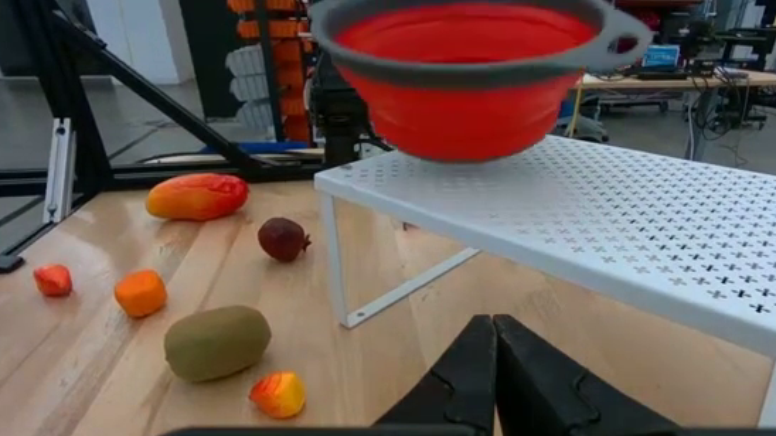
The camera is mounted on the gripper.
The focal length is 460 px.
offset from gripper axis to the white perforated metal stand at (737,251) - right 0.13 meters; down 0.02 meters
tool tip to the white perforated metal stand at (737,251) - 0.18 meters
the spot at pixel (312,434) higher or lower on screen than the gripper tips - lower
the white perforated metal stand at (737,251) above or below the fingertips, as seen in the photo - above
